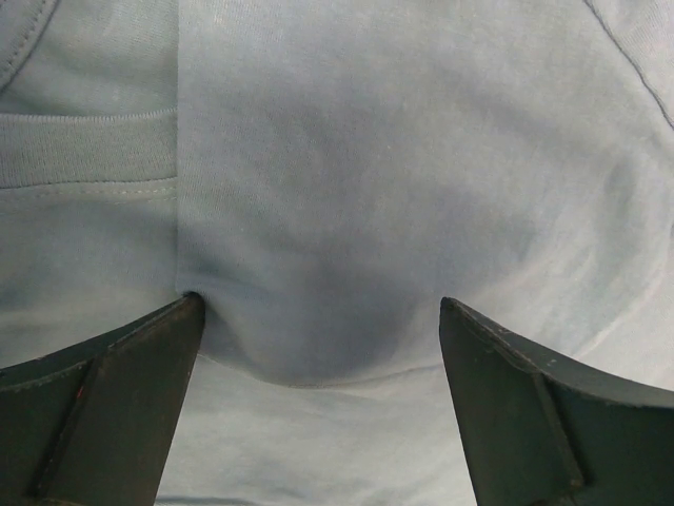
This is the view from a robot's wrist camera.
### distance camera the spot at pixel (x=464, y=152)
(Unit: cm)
Roughly 14.9 cm

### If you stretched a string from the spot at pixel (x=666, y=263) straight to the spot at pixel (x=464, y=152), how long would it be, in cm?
Roughly 12.9 cm

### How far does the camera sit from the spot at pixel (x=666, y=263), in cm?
Roughly 19.7 cm

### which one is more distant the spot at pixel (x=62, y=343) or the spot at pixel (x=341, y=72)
The spot at pixel (x=62, y=343)

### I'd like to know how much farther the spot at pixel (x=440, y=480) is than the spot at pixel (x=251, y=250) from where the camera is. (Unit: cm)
Roughly 9.3 cm

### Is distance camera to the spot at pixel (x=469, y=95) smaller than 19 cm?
Yep

